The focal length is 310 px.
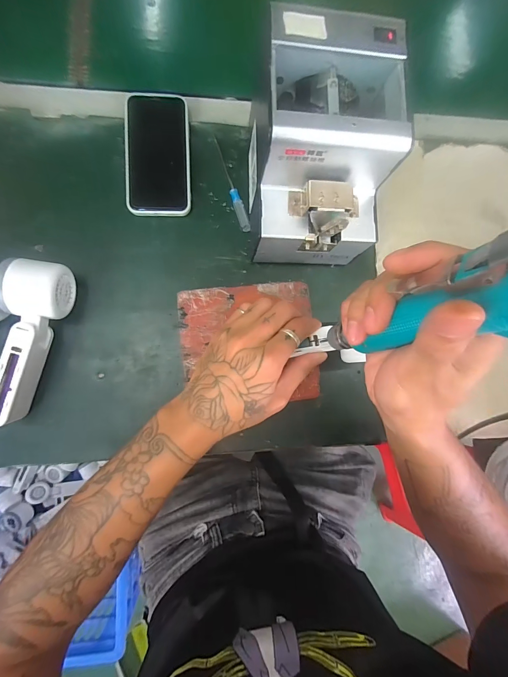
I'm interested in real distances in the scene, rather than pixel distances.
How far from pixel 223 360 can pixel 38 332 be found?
0.200 meters

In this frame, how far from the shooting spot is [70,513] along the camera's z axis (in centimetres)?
26.1

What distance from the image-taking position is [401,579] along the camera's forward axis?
1130 mm

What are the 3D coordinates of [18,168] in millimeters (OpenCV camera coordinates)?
(-273, -198, 361)

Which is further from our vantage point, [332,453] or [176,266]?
[332,453]

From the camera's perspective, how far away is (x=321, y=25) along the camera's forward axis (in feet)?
0.867

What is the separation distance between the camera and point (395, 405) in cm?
20.3

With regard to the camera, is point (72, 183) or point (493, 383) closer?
point (72, 183)

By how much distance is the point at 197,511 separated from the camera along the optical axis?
1.541ft

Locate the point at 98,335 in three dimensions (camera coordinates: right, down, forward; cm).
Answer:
(-17.4, -0.4, 34.7)

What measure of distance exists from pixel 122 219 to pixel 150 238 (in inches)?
1.45

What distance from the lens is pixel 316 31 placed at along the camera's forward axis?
26.5 centimetres

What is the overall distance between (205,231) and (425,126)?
0.359 metres

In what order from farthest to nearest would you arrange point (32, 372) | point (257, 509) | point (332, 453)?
point (332, 453) → point (257, 509) → point (32, 372)

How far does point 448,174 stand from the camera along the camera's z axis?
43.6 cm

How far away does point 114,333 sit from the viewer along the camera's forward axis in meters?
0.348

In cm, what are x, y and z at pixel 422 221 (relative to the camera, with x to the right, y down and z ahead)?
(23.7, -16.4, 43.8)

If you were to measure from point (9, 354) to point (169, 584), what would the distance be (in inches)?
14.57

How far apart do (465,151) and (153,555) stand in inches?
28.91

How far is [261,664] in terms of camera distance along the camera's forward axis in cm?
23.1

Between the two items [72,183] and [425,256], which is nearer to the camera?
[425,256]

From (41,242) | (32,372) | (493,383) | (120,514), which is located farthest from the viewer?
(493,383)

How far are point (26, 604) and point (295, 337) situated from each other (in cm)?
29.4
